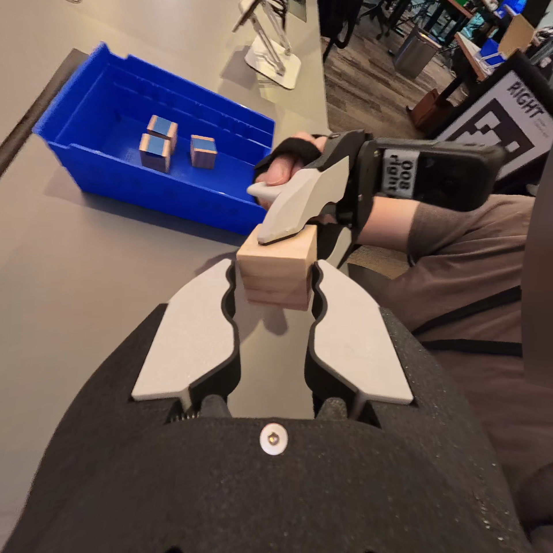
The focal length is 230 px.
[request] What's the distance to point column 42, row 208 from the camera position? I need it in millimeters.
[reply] 323 millimetres
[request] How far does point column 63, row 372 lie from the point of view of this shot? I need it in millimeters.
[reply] 268 millimetres
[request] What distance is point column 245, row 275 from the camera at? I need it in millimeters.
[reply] 131 millimetres
